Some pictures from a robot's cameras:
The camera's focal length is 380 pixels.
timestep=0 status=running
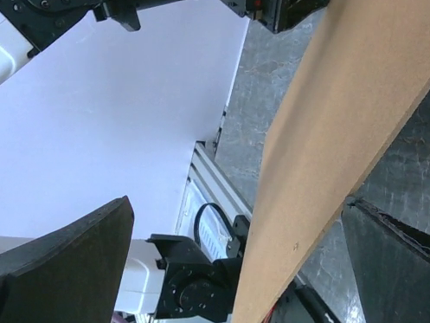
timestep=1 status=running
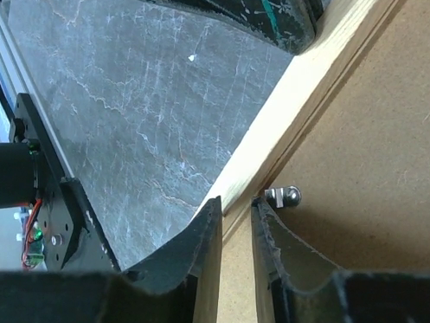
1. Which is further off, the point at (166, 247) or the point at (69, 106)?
the point at (69, 106)
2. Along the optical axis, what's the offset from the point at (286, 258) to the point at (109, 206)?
7.9 inches
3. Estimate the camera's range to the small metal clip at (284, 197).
5.6 inches
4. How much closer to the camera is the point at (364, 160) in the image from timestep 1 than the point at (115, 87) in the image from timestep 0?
19.0 inches
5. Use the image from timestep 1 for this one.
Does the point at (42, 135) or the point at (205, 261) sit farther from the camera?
the point at (42, 135)
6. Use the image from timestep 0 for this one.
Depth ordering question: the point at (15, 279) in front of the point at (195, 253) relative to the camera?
yes
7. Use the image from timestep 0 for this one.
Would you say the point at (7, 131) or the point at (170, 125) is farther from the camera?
the point at (170, 125)
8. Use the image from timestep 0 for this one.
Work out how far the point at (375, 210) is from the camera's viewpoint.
4.7 inches
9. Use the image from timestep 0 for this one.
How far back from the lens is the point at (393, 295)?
3.8 inches
